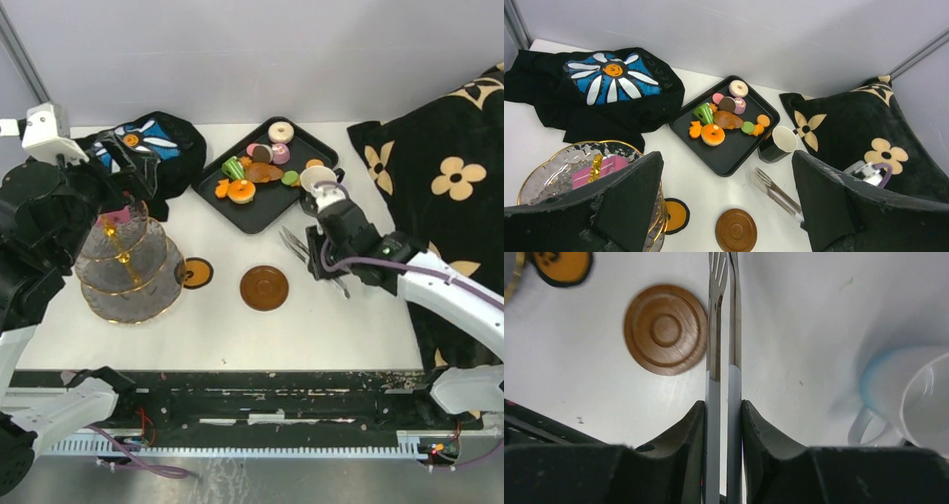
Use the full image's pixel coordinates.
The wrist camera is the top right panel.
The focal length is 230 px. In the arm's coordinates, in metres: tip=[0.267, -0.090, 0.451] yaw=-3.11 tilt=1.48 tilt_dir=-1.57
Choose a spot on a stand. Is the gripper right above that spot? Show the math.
Stand: at (561, 163)
Where the gripper would land: (655, 240)
Offset right in the image ≈ -0.152 m
Offset up in the image ≈ 0.056 m
Image right, in the arm's axes = (cos(yaw), sin(yaw)) = (cos(-3.11), sin(-3.11)) = (-1.000, -0.032)
Image up, in the arm's axes = (-sin(yaw), cos(yaw)) = (0.032, -1.000)
Move = offset right · image right + offset up · image up = -0.152 · (-1.000, -0.032) + 0.056 · (0.032, -1.000) = (0.154, -0.051) m
Goal = tip + move = (0.267, -0.090) + (0.154, -0.051) = (0.421, -0.141) m
Length of the move = √(0.154² + (-0.051)²) = 0.162 m
Lined up (within 0.02 m)? 0.162 ≥ 0.02, so no
